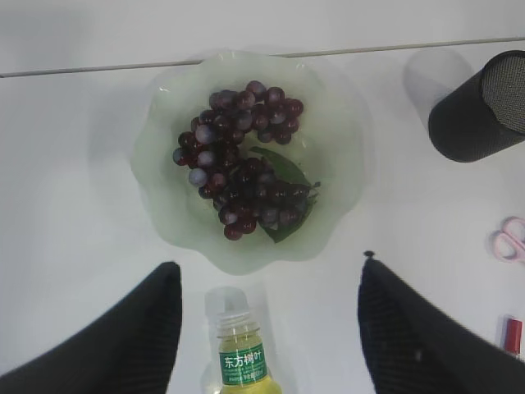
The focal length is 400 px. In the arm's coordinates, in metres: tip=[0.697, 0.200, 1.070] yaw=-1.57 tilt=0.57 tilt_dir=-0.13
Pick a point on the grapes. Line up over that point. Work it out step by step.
Grapes: pixel (242, 176)
Going straight down, the gripper lands at: (241, 273)
Error right in the image ≈ -0.002 m
Error up in the image ≈ 0.089 m
Image right, in the arm's axes = (cos(yaw), sin(yaw)) = (cos(-1.57), sin(-1.57)) = (0.001, -1.000)
Image up, in the arm's axes = (-sin(yaw), cos(yaw)) = (1.000, 0.001)
Move = error right × image right + error up × image up = -0.002 × (0.001, -1.000) + 0.089 × (1.000, 0.001) = (0.089, 0.002) m
New position = tip + move = (0.697, 0.200) + (0.089, 0.002) = (0.786, 0.202) m
Distance to move = √(0.089² + 0.002²) = 0.089 m
Lined up before moving (within 0.02 m)? 0.089 ≥ 0.02, so no
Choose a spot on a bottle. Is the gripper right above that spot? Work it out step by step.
Bottle: pixel (237, 348)
Going straight down, the gripper lands at: (241, 273)
Error right in the image ≈ -0.002 m
Error up in the image ≈ -0.063 m
Image right, in the arm's axes = (cos(yaw), sin(yaw)) = (cos(-1.57), sin(-1.57)) = (0.001, -1.000)
Image up, in the arm's axes = (-sin(yaw), cos(yaw)) = (1.000, 0.001)
Move = error right × image right + error up × image up = -0.002 × (0.001, -1.000) + (-0.063) × (1.000, 0.001) = (-0.063, 0.002) m
New position = tip + move = (0.697, 0.200) + (-0.063, 0.002) = (0.634, 0.202) m
Distance to move = √((-0.063)² + 0.002²) = 0.063 m
Lined up (within 0.02 m)? 0.063 ≥ 0.02, so no
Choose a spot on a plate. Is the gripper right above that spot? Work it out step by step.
Plate: pixel (163, 213)
Going straight down, the gripper lands at: (241, 273)
Error right in the image ≈ -0.074 m
Error up in the image ≈ 0.053 m
Image right, in the arm's axes = (cos(yaw), sin(yaw)) = (cos(-1.57), sin(-1.57)) = (0.001, -1.000)
Image up, in the arm's axes = (-sin(yaw), cos(yaw)) = (1.000, 0.001)
Move = error right × image right + error up × image up = -0.074 × (0.001, -1.000) + 0.053 × (1.000, 0.001) = (0.053, 0.074) m
New position = tip + move = (0.697, 0.200) + (0.053, 0.074) = (0.750, 0.274) m
Distance to move = √(0.053² + 0.074²) = 0.091 m
Lined up (within 0.02 m)? 0.091 ≥ 0.02, so no
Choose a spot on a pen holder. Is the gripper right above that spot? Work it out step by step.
Pen holder: pixel (479, 111)
Going straight down, the gripper lands at: (241, 273)
Error right in the image ≈ 0.209 m
Error up in the image ≈ 0.148 m
Image right, in the arm's axes = (cos(yaw), sin(yaw)) = (cos(-1.57), sin(-1.57)) = (0.001, -1.000)
Image up, in the arm's axes = (-sin(yaw), cos(yaw)) = (1.000, 0.001)
Move = error right × image right + error up × image up = 0.209 × (0.001, -1.000) + 0.148 × (1.000, 0.001) = (0.148, -0.209) m
New position = tip + move = (0.697, 0.200) + (0.148, -0.209) = (0.845, -0.009) m
Distance to move = √(0.148² + (-0.209)²) = 0.256 m
Lined up (within 0.02 m)? 0.256 ≥ 0.02, so no
